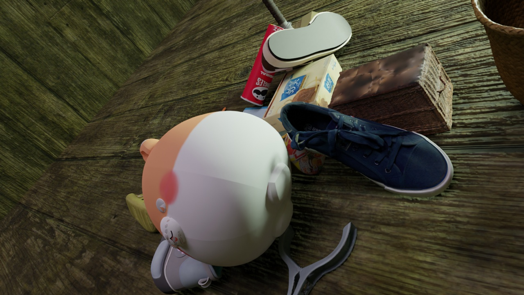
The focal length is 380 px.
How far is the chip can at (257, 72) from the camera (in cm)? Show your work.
Edges: (279, 26), (250, 103)
True size across the view ~ 23.4 cm
Apparent size = sqrt((279 - 250)**2 + (103 - 26)**2) = 82 px
Depth = focal length * true size / apparent size = 380 * 23.4 / 82 = 108.4 cm
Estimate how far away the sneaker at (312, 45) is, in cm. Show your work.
Edges: (262, 62), (349, 23)
True size across the view ~ 26.0 cm
Apparent size = sqrt((349 - 262)**2 + (62 - 23)**2) = 95 px
Depth = focal length * true size / apparent size = 380 * 26.0 / 95 = 104.0 cm
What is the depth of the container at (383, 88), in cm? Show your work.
Edges: (334, 90), (453, 90)
True size across the view ~ 21.7 cm
Apparent size = 453 - 334 = 119 px
Depth = focal length * true size / apparent size = 380 * 21.7 / 119 = 69.3 cm
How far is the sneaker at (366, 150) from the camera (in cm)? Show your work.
Edges: (281, 124), (454, 172)
True size across the view ~ 28.4 cm
Apparent size = sqrt((454 - 281)**2 + (172 - 124)**2) = 180 px
Depth = focal length * true size / apparent size = 380 * 28.4 / 180 = 60.0 cm
